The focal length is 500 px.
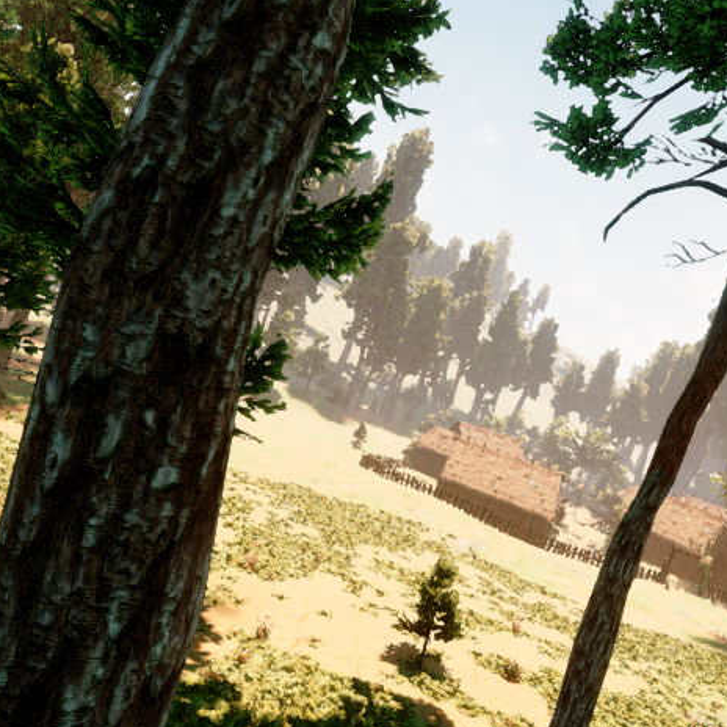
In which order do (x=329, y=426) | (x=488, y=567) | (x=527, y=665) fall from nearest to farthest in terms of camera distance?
1. (x=527, y=665)
2. (x=488, y=567)
3. (x=329, y=426)

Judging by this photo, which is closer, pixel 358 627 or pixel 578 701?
pixel 578 701

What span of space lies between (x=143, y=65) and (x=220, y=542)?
1913 cm

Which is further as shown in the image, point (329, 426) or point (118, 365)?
point (329, 426)

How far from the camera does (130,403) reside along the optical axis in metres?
2.36

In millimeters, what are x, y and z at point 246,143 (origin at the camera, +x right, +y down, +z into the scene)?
(-608, -1142, 2583)

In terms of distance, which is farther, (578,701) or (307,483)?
(307,483)

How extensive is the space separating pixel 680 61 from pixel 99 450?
11.3 meters

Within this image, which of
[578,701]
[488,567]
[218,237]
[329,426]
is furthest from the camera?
[329,426]

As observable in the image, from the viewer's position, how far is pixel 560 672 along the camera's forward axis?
792 inches

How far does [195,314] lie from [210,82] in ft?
3.85

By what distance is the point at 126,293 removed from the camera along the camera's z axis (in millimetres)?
2364

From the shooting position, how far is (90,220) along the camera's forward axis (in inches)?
97.5

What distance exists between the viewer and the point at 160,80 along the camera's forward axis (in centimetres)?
256

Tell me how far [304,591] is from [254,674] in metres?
7.20

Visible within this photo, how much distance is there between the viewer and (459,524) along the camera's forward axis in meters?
40.6

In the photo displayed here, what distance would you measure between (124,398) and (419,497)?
42.4 metres

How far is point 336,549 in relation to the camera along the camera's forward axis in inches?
1086

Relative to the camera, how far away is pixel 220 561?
20863 mm

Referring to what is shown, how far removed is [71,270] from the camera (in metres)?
2.44

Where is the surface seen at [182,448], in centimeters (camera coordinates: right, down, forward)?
(-91, 43, 250)

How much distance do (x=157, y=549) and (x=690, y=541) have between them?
228ft

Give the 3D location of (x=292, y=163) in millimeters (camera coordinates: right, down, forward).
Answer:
(-406, -1130, 2819)
